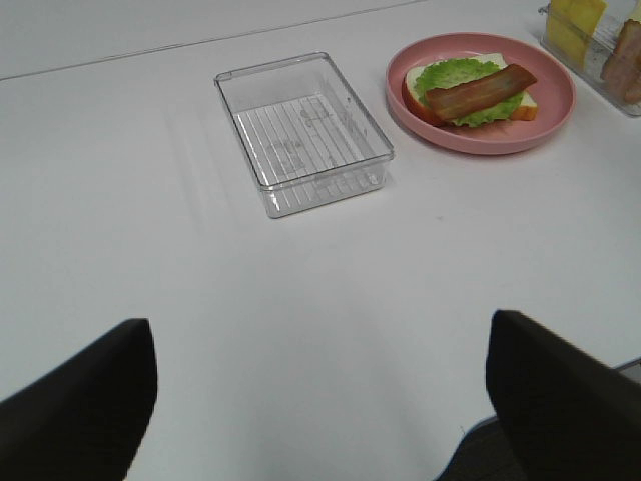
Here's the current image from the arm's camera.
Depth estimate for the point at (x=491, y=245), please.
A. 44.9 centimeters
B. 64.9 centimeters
A

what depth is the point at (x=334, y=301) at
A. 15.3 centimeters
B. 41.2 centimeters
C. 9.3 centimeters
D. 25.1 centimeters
B

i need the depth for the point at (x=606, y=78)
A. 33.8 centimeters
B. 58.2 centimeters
B

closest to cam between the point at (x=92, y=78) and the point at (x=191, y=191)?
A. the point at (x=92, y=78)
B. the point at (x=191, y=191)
B

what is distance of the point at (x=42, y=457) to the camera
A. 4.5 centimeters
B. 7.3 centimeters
B

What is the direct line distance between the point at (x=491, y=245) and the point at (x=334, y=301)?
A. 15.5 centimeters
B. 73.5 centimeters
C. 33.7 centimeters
A

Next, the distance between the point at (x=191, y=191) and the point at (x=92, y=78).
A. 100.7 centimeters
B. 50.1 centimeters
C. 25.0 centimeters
C

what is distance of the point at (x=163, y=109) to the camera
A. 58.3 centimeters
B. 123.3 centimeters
A

